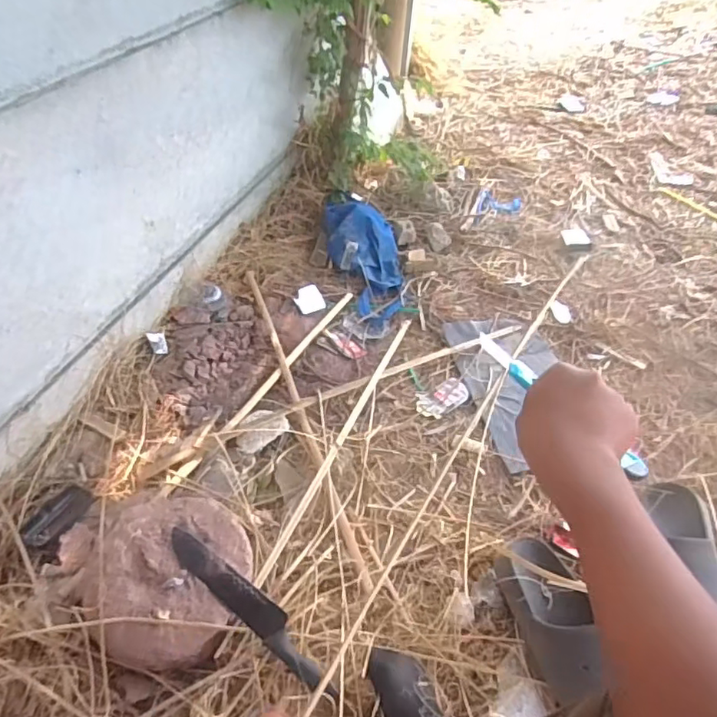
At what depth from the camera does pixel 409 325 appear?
4.027 ft

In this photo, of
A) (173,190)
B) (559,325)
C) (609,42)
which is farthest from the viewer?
(609,42)

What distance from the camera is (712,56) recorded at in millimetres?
2227

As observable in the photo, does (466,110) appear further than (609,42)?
No

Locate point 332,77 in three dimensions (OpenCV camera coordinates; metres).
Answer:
(-0.066, -0.724, 1.454)

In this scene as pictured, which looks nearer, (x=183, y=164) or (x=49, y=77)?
(x=49, y=77)

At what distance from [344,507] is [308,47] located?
1.119m

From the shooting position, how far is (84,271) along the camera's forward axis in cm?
93.6

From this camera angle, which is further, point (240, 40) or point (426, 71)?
point (426, 71)

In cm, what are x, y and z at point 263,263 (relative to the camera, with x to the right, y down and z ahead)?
(-22.8, -22.8, 135.4)

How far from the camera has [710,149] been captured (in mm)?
1739

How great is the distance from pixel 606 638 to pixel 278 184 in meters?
1.429

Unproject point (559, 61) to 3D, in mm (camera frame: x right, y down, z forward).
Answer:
(820, -1216, 2302)

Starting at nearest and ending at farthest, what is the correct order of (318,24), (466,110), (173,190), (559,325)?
1. (173,190)
2. (559,325)
3. (318,24)
4. (466,110)

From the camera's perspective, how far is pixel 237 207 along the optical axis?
137.5 cm

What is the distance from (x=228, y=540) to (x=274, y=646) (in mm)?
148

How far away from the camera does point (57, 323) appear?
0.911m

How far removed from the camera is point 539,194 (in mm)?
1614

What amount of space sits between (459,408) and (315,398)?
276 millimetres

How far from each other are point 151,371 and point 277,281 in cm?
36.8

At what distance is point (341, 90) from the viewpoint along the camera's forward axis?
4.793 feet

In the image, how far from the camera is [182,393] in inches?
42.09

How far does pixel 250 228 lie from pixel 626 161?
3.842ft
